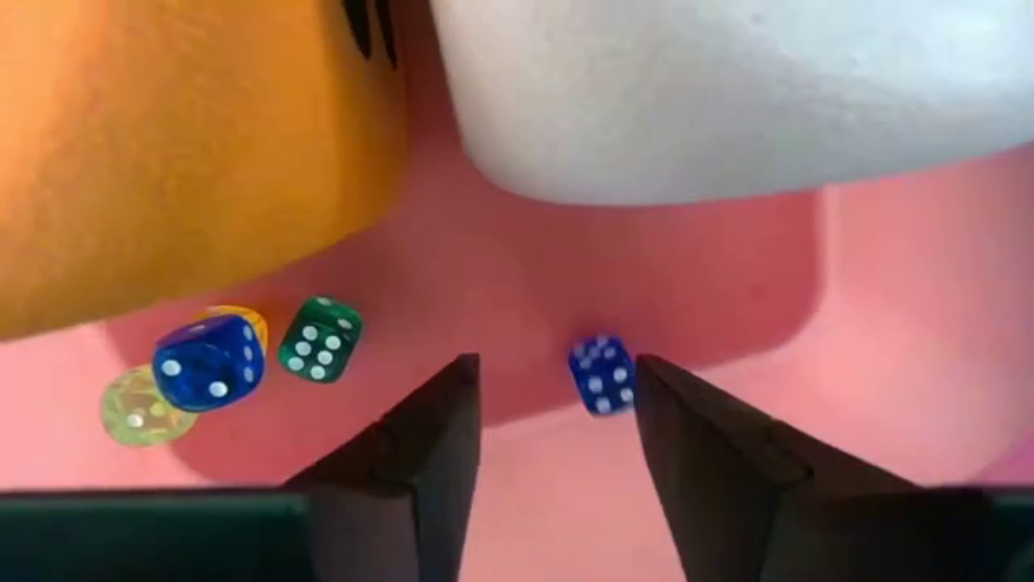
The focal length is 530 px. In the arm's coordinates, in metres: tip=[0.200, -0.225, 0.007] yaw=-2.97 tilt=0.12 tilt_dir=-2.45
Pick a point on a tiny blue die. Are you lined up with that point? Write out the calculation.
Tiny blue die: at (601, 375)
Where the gripper would land: (549, 340)
Gap right in the picture ≈ 0.011 m
Gap up in the picture ≈ -0.005 m
Picture right, in the arm's axes = (cos(yaw), sin(yaw)) = (cos(-2.97), sin(-2.97)) = (-0.985, -0.171)
Picture up, in the arm's axes = (-sin(yaw), cos(yaw)) = (0.171, -0.985)
Move = gap right × picture right + gap up × picture up = 0.011 × (-0.985, -0.171) + (-0.005) × (0.171, -0.985) = (-0.012, 0.003) m
Goal = tip + move = (0.200, -0.225) + (-0.012, 0.003) = (0.188, -0.222) m
Length of the move = √((-0.012)² + 0.003²) = 0.012 m
Lined up (within 0.02 m)? 0.012 < 0.02, so yes
